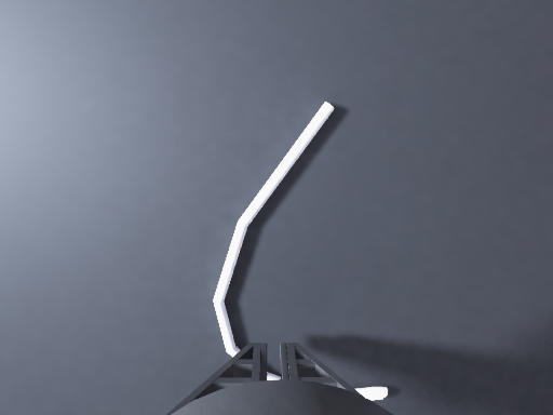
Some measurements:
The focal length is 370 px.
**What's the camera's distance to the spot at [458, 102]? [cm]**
Approx. 12.8 cm

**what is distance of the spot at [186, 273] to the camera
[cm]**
Approx. 13.3 cm

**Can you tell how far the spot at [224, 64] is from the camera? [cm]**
Approx. 12.1 cm

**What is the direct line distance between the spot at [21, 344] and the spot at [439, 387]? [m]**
Approx. 0.162 m

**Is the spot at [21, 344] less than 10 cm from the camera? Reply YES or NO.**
NO

